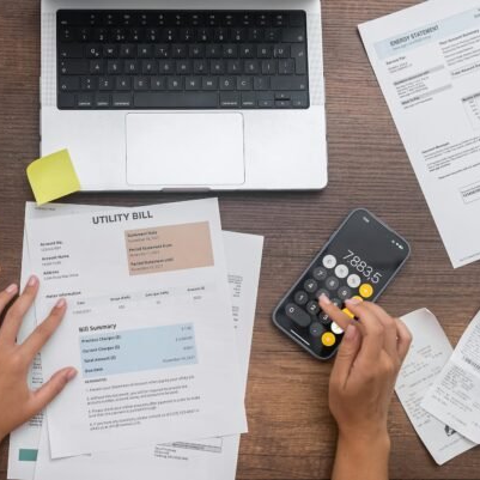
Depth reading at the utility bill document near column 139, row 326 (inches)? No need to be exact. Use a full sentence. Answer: The range from the camera to the utility bill document near column 139, row 326 is 43 inches.
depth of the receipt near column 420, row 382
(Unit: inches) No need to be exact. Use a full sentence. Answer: From the lens, the receipt near column 420, row 382 is about 43 inches away.
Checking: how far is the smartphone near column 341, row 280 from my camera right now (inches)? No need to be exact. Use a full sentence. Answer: In this image, the depth of the smartphone near column 341, row 280 is roughly 43 inches.
